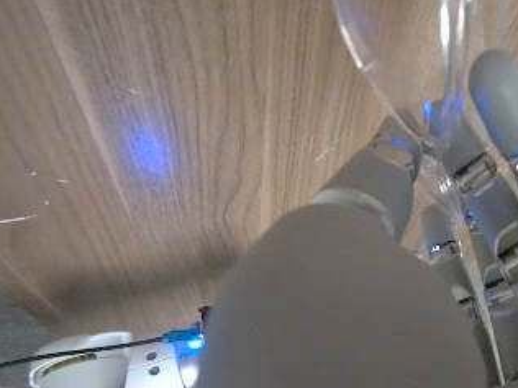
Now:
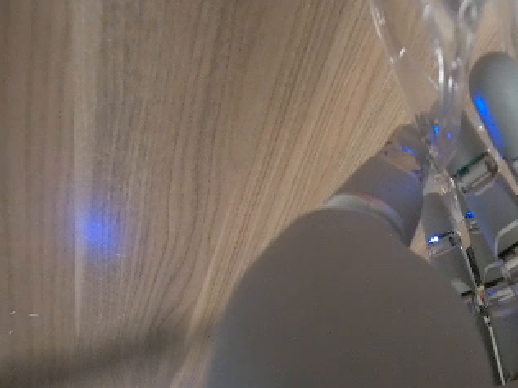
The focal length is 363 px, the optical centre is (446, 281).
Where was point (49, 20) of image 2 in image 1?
out of view
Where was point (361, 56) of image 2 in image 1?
out of view
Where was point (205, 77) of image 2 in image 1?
out of view
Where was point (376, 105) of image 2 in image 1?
out of view
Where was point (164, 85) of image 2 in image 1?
out of view
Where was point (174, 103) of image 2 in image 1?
out of view
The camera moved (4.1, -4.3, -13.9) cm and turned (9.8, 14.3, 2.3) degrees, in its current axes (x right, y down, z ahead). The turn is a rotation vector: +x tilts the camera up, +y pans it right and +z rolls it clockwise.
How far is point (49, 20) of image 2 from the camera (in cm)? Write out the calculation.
In image 1: out of view, so can't triangulate
Estimated depth ≈ 18.9 cm
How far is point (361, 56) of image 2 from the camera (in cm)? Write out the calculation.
In image 1: out of view, so can't triangulate
Estimated depth ≈ 30.0 cm
